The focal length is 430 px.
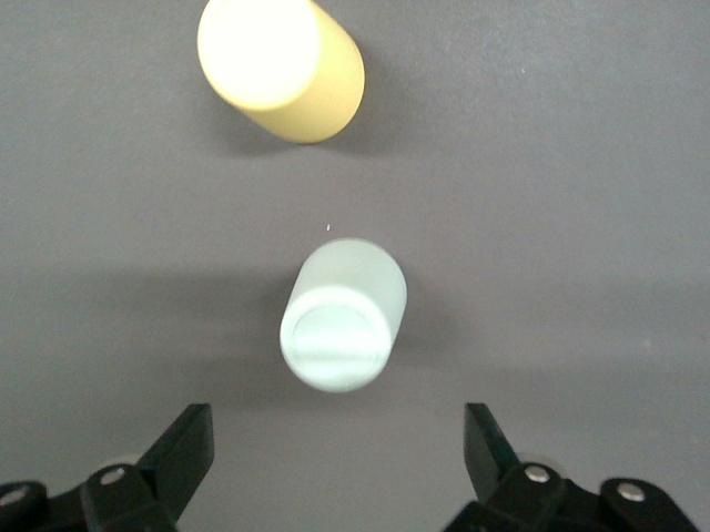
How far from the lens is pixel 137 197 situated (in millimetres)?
285

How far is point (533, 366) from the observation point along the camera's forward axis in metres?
0.30

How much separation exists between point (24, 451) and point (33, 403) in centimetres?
4.3

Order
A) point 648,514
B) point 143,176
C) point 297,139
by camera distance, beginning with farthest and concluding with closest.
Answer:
1. point 143,176
2. point 297,139
3. point 648,514

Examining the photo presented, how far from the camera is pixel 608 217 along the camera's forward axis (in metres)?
0.28

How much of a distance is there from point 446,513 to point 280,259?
0.23m

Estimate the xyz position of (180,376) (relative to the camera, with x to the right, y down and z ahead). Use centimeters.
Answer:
(-13.0, 7.9, 31.2)

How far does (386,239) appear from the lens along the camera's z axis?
286 mm

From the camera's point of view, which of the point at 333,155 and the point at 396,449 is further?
the point at 396,449

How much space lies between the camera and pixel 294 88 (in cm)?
18.8

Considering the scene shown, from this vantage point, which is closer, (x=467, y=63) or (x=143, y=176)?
(x=467, y=63)

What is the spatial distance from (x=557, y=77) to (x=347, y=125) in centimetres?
13.2

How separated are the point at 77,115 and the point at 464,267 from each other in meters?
0.27

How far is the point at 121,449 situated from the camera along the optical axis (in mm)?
326

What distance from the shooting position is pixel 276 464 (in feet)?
1.06

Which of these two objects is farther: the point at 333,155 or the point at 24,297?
the point at 24,297

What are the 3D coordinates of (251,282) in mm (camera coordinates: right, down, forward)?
(-73, 10, 295)

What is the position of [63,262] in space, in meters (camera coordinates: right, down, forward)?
(-0.205, -0.004, 0.296)

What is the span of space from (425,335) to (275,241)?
121mm

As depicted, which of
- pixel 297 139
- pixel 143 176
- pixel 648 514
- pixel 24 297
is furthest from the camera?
pixel 24 297

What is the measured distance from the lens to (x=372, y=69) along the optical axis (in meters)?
0.26

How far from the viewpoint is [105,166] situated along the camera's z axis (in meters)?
0.28

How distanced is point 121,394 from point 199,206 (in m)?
0.15
